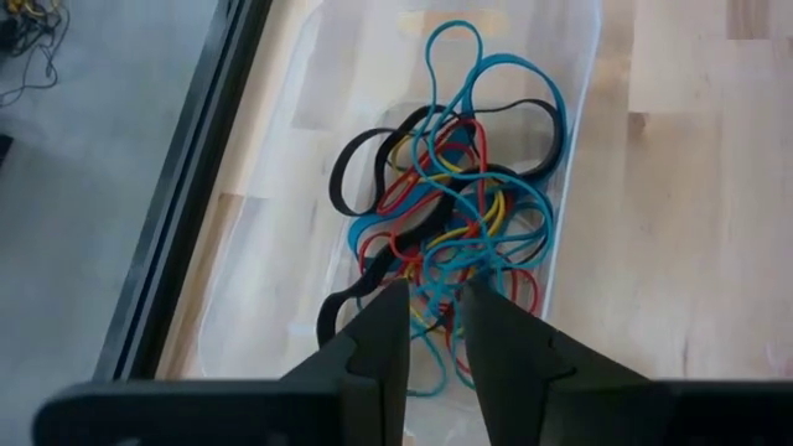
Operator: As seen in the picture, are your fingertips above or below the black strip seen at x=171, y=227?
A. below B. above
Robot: A.
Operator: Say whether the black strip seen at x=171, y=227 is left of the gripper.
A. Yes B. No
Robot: A.
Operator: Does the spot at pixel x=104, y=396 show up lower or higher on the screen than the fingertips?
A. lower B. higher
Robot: A.
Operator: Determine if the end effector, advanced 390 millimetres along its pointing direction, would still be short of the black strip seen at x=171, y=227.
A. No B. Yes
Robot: A.
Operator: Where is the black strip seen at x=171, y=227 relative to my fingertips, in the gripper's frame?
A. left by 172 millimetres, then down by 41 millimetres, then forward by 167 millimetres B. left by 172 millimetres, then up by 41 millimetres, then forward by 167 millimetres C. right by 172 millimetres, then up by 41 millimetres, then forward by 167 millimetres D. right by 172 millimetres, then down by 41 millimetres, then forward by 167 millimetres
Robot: A.
